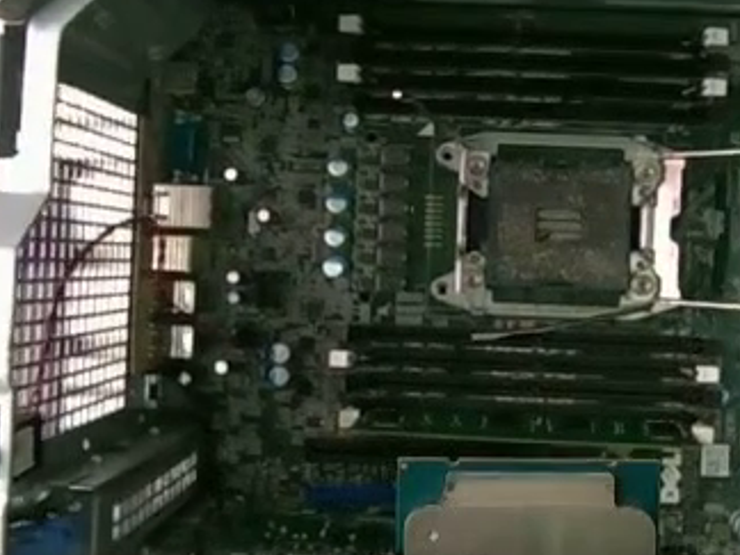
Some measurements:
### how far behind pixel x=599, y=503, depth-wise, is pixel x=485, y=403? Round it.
My estimate is 9 inches.

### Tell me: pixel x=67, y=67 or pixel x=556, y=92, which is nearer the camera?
Pixel x=67, y=67, I think.

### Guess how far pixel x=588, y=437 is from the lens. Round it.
15 inches from the camera.

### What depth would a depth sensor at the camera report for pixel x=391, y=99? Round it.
Approximately 15 inches.

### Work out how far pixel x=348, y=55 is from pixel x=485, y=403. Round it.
Approximately 6 inches.

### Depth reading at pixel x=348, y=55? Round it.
Looks like 15 inches.

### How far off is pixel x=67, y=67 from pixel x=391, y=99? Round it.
I'd say 5 inches.

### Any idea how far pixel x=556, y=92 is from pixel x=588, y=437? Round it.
The distance is about 6 inches.

